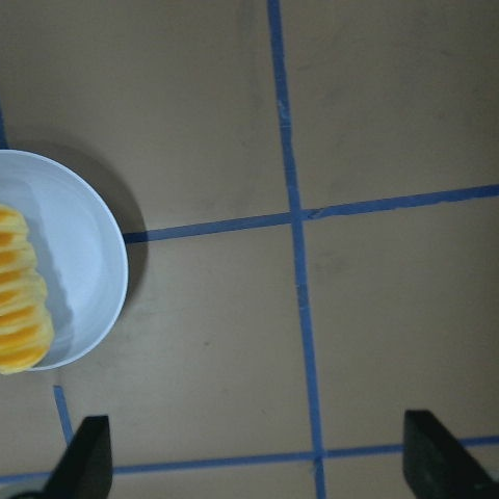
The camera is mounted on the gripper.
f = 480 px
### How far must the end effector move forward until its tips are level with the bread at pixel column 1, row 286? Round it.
0.25 m

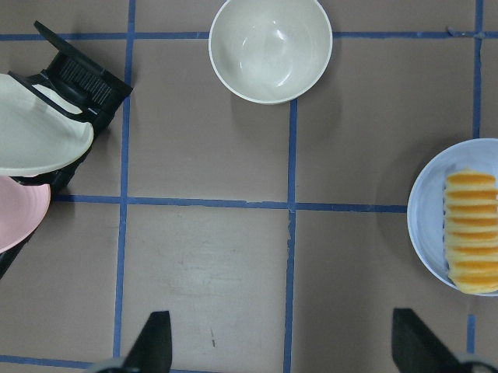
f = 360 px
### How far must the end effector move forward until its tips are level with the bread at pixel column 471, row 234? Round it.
0.27 m

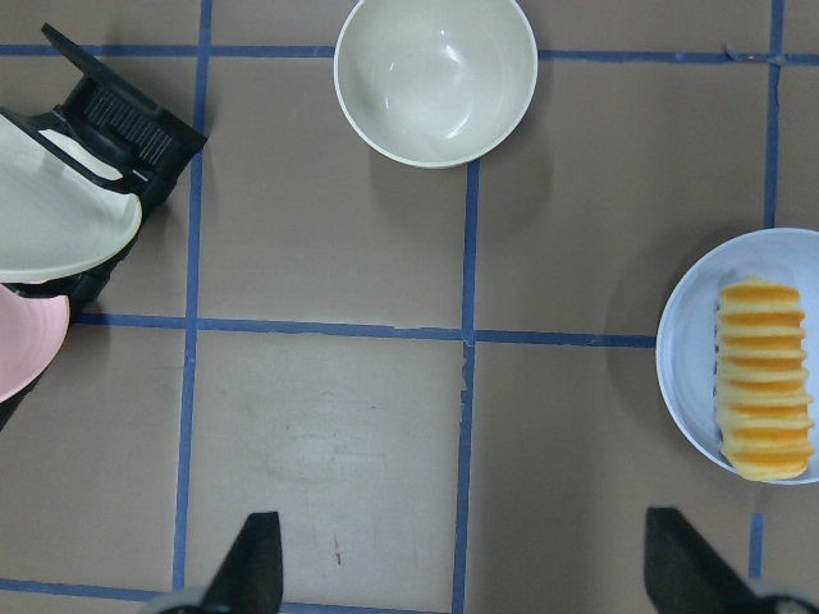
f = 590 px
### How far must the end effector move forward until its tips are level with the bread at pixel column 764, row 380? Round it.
0.28 m

